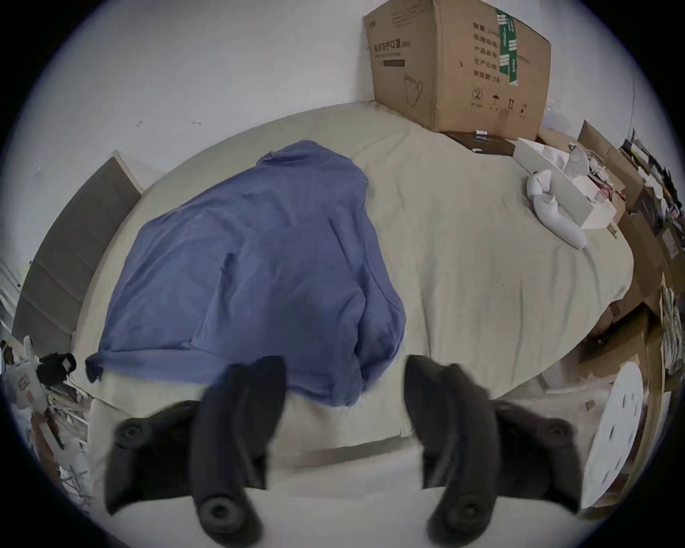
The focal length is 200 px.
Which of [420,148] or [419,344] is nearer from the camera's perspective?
[419,344]

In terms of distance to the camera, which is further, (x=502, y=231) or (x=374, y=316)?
(x=502, y=231)

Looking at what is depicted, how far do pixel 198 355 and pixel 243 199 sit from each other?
0.935 feet

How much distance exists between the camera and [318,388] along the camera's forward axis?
0.538 feet

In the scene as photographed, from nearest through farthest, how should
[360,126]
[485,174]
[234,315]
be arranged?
[234,315] → [485,174] → [360,126]

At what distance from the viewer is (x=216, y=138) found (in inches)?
30.71

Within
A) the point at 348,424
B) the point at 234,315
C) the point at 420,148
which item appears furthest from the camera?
the point at 420,148

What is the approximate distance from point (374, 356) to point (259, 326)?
12.6 cm

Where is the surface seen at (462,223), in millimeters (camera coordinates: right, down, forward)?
(169, -71, 249)

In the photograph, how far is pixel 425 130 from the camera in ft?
1.516

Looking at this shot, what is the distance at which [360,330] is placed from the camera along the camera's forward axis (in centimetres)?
19.0

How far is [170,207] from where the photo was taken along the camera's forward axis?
45.5 centimetres

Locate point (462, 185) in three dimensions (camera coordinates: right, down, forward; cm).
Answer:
(21.4, -15.8, 29.7)

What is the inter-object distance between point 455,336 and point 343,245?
0.167 meters

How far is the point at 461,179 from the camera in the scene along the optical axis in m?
0.306

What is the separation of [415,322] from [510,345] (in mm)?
110

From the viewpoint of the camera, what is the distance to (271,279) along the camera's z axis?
0.234 metres

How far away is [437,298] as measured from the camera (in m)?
0.196

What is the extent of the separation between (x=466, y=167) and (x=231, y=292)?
0.475m

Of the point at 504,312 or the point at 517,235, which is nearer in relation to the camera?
the point at 504,312

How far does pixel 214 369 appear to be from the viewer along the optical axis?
0.603 ft

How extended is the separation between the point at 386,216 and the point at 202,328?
28.8cm

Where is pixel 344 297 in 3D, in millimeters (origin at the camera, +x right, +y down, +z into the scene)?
(2, 24, 209)
